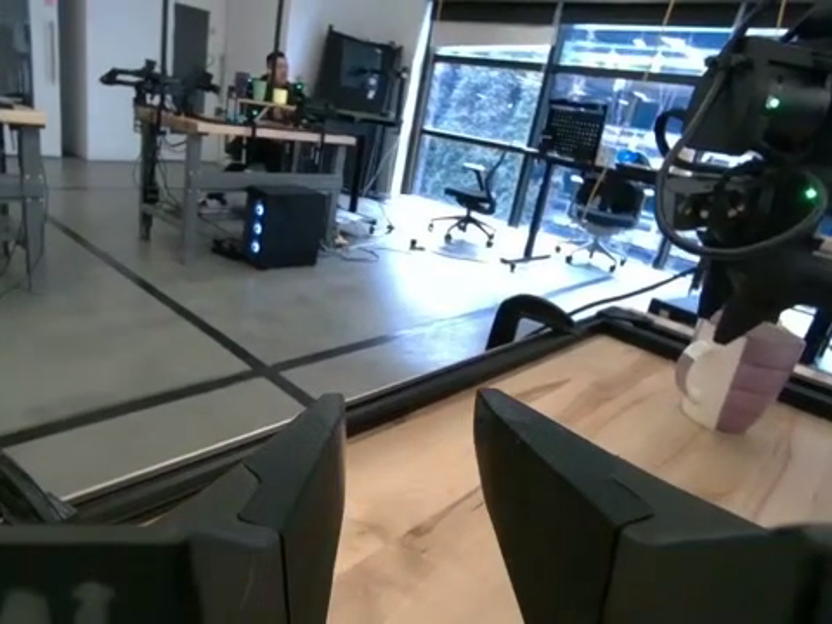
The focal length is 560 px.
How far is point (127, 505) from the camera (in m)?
0.321
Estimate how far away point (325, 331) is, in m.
2.655
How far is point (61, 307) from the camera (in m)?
2.530
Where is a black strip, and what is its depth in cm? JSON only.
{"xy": [205, 328], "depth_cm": 251.5}
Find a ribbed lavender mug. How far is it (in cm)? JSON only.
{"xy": [734, 375], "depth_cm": 51.9}
